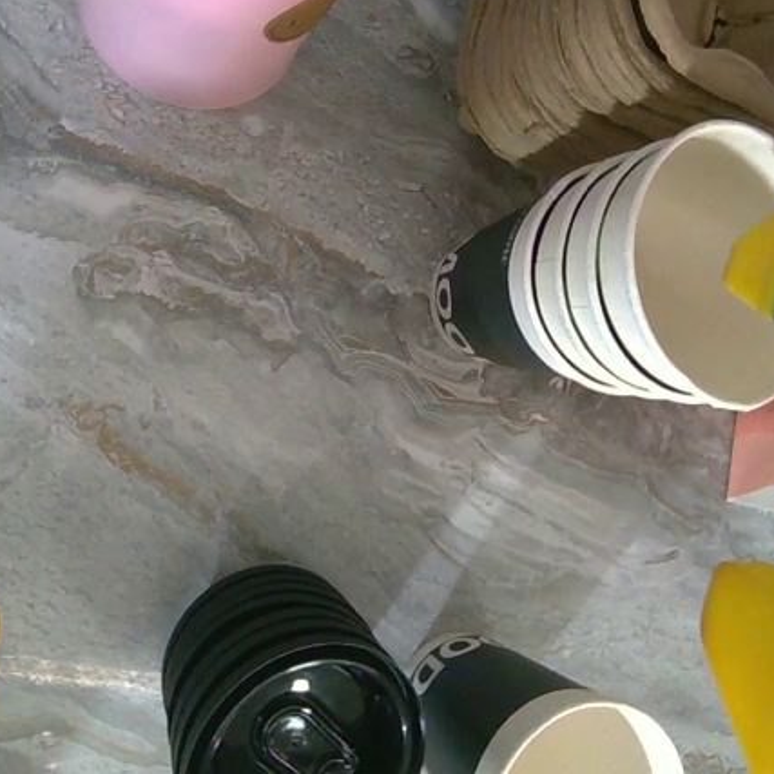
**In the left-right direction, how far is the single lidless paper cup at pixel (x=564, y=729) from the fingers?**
right 0.085m

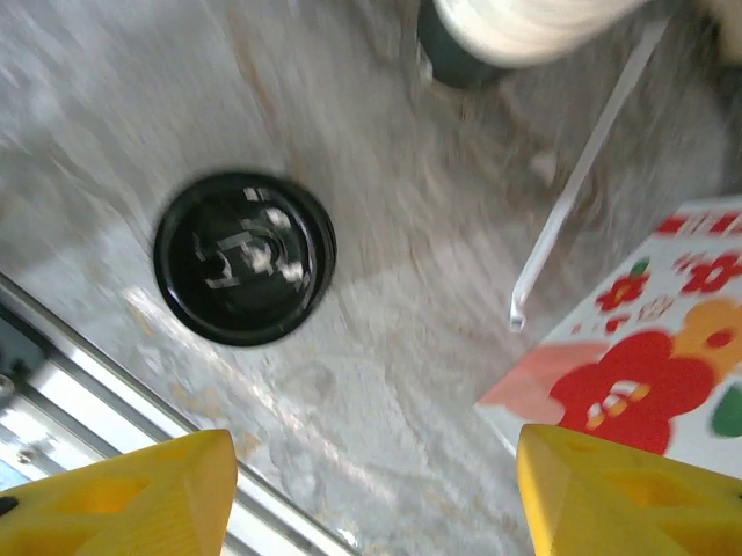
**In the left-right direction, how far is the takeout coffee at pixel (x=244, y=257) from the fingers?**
left 0.068m

